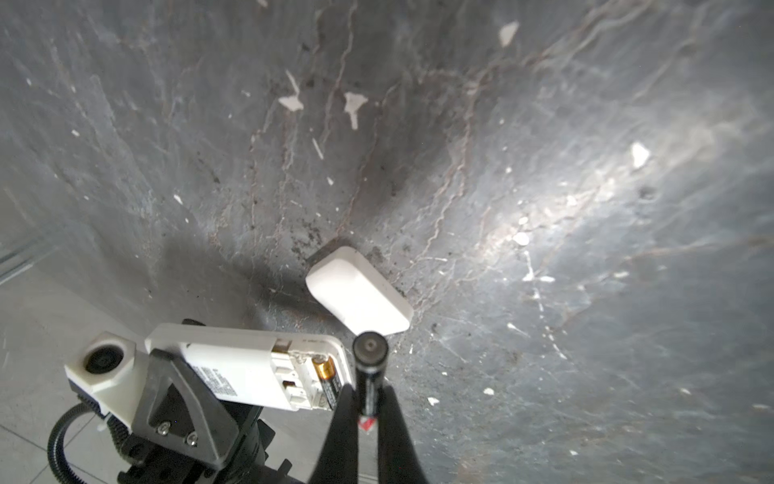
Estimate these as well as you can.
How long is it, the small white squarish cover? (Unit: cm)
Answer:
5.3 centimeters.
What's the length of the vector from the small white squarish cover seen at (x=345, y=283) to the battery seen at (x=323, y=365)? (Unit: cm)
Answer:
4.2 centimeters.
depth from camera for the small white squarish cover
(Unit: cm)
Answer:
13.4 centimeters.
